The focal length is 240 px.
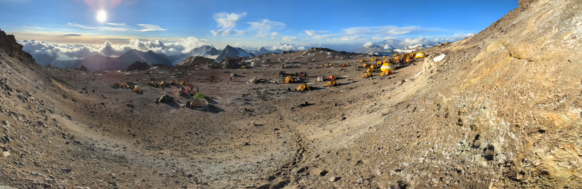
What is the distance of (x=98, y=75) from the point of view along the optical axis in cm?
4809

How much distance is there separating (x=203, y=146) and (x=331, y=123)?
34.7ft

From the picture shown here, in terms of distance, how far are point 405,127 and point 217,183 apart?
10187 millimetres

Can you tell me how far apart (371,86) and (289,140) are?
61.9 feet

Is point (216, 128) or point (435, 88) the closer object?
point (435, 88)

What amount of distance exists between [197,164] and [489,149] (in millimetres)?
14234

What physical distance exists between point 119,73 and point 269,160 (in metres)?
54.9

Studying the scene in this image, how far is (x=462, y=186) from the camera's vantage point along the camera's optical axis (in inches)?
289

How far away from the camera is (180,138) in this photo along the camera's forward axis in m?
19.7

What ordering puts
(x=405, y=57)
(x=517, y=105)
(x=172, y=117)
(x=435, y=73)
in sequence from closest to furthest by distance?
(x=517, y=105) → (x=435, y=73) → (x=172, y=117) → (x=405, y=57)

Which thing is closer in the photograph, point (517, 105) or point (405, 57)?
point (517, 105)

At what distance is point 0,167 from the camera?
831 cm

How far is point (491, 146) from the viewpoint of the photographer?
27.1 feet

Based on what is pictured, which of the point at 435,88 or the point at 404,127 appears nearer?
the point at 404,127

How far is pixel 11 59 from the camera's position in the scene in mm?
26375

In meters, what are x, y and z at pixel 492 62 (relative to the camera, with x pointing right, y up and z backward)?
(10.32, 1.61, -12.19)

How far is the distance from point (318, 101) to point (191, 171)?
19.7 m

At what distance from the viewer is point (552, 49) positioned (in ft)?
31.3

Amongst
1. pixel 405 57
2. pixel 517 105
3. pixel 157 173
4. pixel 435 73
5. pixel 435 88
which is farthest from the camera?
pixel 405 57

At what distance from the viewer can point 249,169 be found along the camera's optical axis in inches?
542

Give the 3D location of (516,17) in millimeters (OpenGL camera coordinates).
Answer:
(24498, 8302, -25922)

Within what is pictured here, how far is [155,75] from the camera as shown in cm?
5519

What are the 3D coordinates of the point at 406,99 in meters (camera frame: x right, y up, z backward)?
(8.52, -0.40, -17.55)
